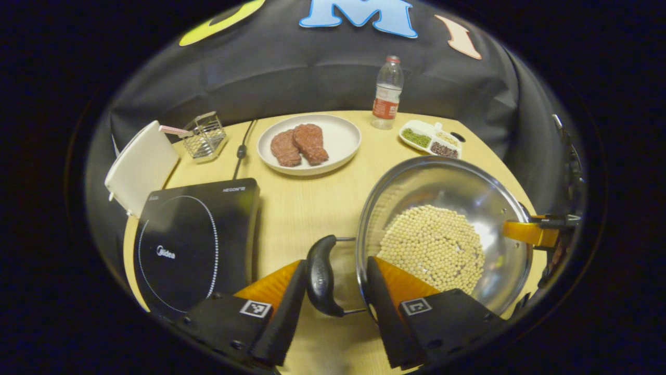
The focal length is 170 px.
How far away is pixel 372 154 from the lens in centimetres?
32.4

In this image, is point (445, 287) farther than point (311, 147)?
No

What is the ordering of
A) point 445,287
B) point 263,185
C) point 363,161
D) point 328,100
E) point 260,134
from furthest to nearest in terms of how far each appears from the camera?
point 328,100, point 260,134, point 363,161, point 263,185, point 445,287

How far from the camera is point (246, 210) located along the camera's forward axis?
0.176 m

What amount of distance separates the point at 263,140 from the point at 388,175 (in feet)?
0.901

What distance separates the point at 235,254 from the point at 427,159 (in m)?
0.260

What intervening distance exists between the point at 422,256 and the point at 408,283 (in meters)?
0.109

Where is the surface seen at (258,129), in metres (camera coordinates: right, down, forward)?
(-0.201, -0.186, 0.398)

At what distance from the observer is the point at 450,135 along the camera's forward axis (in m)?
0.345

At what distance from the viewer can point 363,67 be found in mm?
337

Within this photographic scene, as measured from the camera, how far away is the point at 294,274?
11.2 cm

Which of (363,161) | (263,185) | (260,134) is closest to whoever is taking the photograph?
(263,185)

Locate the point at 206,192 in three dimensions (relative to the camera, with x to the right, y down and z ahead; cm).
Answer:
(-18.0, 0.6, 18.8)

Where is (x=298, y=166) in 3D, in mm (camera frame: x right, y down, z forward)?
(-62, -47, 297)

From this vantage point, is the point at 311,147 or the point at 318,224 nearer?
the point at 318,224

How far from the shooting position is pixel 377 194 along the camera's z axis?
158 mm

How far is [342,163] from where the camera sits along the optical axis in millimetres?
277

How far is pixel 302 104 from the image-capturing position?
437 mm

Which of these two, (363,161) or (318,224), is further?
(363,161)

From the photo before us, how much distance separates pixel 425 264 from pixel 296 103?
0.532 meters

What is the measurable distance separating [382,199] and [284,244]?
0.142m

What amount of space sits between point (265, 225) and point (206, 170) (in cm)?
23.9

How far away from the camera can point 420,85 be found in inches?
15.01
